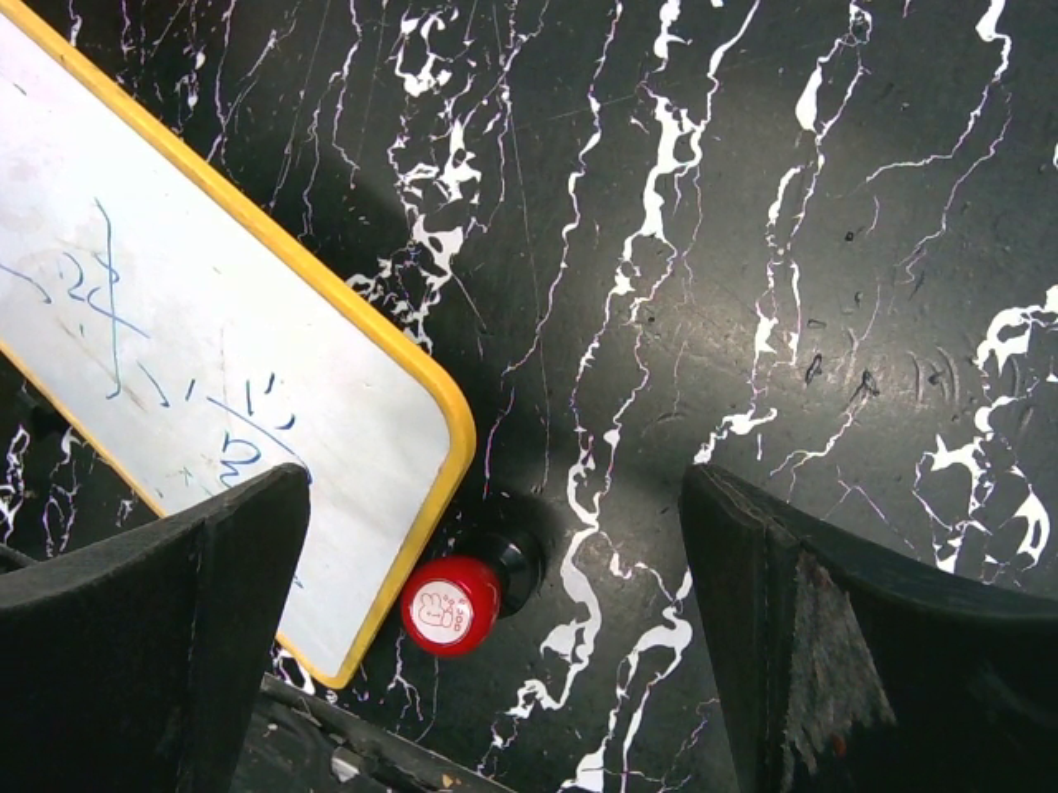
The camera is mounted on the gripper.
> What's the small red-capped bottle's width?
I'd estimate 3.0 centimeters.
